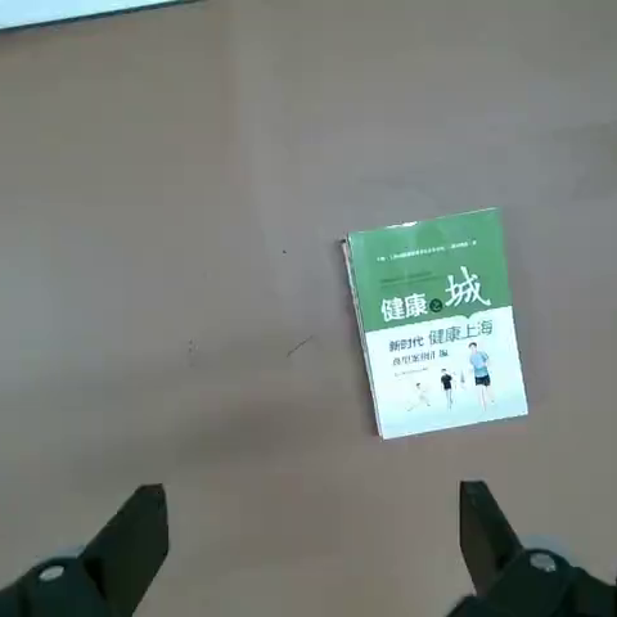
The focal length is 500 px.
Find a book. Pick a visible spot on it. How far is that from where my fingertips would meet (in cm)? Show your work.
Where the fingertips would meet: pixel (317, 485), depth ~ 15.6 cm
Book: pixel (427, 279), depth ~ 56.3 cm
Forward = object depth - fingertip depth = 56.3 - 15.6 = 40.7 cm
Right of the fingertips ~ 10.2 cm
Down from the fingertips ~ -9.0 cm
Distance = sqrt(forward**2 + right**2 + down**2) = sqrt(40.7**2 + 10.2**2 + (-9.0)**2) = 42.9 cm
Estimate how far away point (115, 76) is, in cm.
57.3
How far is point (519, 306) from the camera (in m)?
0.61
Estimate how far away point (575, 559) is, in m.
0.64
